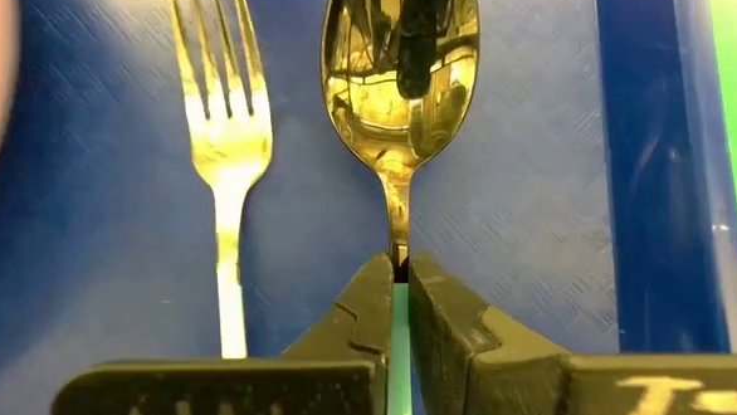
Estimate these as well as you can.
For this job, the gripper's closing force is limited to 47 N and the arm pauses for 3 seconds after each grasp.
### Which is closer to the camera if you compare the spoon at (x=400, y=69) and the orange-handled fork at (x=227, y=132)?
spoon

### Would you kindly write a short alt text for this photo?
A gripper's dark jaws close around a shiny gold-toned spoon beside a matching fork on a blue surface.

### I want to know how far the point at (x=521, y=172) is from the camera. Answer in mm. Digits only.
128

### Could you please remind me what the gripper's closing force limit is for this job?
The gripper's closing force is limited to 47 N.

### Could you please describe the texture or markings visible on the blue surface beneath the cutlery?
Fine, short crisscrossing lines

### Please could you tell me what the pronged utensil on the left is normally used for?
It is normally used for spearing and lifting food while eating.

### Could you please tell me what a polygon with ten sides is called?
A decagon

